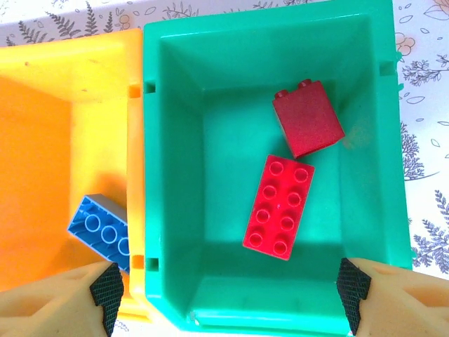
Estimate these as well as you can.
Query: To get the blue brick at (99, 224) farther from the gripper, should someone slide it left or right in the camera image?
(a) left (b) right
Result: a
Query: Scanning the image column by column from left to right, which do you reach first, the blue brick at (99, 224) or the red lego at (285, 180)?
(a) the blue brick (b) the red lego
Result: a
